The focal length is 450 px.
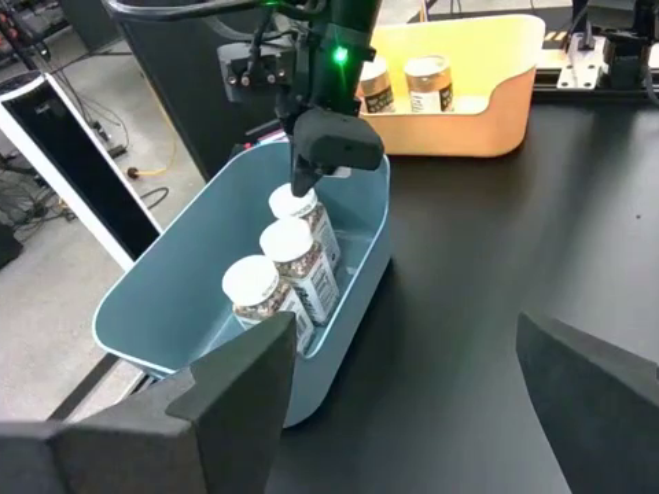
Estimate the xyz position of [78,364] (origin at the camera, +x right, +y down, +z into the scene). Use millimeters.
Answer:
(-955, 451, 1774)

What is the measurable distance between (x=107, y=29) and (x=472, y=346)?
5.572 metres

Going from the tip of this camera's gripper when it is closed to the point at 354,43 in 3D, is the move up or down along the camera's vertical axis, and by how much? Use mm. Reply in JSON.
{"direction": "up", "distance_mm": 175}

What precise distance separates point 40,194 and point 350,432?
3.165m

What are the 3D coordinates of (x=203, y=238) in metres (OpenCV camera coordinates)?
(-0.128, -0.009, 0.471)

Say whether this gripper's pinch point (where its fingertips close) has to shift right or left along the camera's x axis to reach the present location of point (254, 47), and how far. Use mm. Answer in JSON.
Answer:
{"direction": "left", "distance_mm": 72}

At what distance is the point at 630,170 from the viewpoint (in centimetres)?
48.5

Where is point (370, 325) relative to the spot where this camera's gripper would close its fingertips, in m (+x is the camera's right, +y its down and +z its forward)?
(0.021, 0.058, 0.331)

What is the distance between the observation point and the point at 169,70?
63.23 inches

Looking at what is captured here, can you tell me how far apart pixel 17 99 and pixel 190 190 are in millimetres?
1418

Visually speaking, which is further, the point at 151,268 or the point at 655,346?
the point at 151,268

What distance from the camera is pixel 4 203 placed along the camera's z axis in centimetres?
276.4

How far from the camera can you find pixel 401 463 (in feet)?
1.113

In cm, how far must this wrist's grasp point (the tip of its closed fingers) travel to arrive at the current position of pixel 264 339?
3.8

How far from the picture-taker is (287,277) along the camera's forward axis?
394 mm

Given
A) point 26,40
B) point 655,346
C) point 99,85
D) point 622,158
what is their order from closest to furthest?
point 655,346
point 622,158
point 26,40
point 99,85

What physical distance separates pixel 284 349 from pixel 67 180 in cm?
134.9

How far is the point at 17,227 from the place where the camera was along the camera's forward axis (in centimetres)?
271.2

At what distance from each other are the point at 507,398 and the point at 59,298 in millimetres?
2237

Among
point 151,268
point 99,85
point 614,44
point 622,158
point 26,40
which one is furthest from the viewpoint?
point 99,85

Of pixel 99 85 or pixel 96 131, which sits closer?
pixel 96 131

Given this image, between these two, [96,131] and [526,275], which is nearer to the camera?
[526,275]

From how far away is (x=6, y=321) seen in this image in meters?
2.099

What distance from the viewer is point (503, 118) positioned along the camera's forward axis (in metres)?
0.522

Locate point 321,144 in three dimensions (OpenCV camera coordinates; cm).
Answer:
(-0.4, -7.1, 31.1)

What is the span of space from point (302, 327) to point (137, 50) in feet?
4.756

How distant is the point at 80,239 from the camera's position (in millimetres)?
2434
